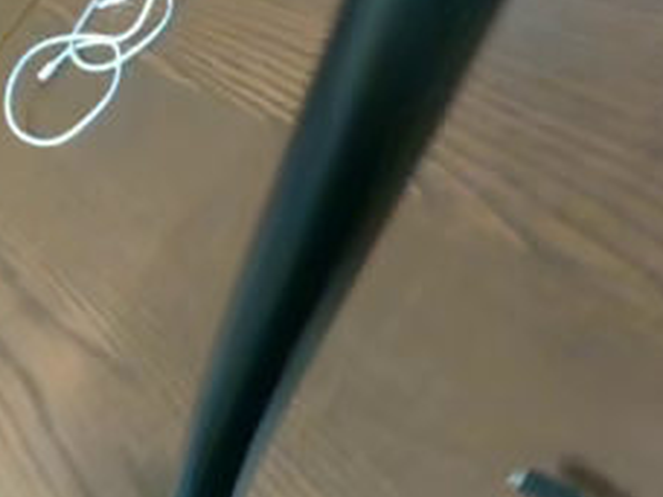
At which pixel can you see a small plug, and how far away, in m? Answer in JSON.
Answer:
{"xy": [548, 489], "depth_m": 0.422}

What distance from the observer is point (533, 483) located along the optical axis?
16.80 inches

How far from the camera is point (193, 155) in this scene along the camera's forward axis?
0.650 m

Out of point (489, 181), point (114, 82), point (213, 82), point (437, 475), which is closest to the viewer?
point (437, 475)

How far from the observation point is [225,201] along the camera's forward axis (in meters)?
0.611

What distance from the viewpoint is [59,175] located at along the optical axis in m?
0.715

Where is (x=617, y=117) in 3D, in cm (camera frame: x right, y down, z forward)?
(13.8, -6.4, 50.6)

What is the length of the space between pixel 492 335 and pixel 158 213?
0.858 ft

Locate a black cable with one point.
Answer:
(341, 178)

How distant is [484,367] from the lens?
469 millimetres

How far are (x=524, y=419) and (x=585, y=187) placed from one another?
4.83 inches

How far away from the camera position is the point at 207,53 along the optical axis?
0.700m

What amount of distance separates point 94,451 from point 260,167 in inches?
8.20

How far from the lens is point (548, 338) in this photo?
460 mm

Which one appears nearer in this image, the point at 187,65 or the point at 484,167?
the point at 484,167

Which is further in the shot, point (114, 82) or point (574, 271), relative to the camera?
point (114, 82)

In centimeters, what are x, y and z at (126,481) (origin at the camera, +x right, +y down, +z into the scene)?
(-12.0, 13.6, 53.3)

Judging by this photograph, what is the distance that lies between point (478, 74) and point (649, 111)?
102 mm

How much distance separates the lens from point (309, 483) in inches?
18.78
